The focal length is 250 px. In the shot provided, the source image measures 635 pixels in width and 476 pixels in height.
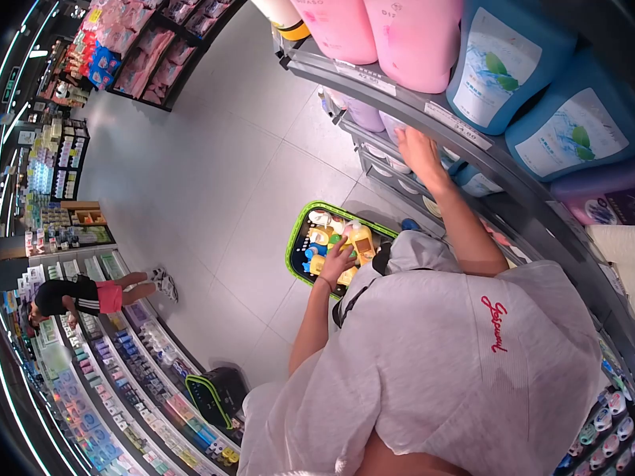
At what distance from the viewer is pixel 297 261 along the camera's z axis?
3.775 feet

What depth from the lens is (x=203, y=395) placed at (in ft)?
5.23

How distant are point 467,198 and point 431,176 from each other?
0.844 ft

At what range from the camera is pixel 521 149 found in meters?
0.21

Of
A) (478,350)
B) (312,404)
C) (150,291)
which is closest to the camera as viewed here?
(478,350)

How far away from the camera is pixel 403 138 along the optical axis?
0.39 meters

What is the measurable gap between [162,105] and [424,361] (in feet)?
9.26

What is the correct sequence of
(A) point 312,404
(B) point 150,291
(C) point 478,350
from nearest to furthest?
1. (C) point 478,350
2. (A) point 312,404
3. (B) point 150,291

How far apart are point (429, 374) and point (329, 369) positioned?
0.14 m

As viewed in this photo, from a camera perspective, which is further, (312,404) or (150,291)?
(150,291)

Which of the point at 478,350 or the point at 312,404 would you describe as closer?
the point at 478,350

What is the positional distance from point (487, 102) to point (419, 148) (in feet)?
0.59

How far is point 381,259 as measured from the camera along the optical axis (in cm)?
46.5

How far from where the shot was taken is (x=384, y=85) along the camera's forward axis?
27.8 centimetres

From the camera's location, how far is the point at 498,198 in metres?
0.50

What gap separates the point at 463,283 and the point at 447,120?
20.4cm

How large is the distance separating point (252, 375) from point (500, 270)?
2070 millimetres

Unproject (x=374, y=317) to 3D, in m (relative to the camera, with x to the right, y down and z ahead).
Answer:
(0.078, 0.110, 0.322)

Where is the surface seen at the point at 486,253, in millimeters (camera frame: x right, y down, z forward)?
(265, 26, 317)

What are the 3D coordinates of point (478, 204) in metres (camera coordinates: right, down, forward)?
(0.411, -0.085, 0.522)

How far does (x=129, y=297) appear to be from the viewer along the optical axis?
180.4 cm

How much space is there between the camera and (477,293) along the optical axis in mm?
213

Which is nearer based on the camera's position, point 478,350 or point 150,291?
point 478,350
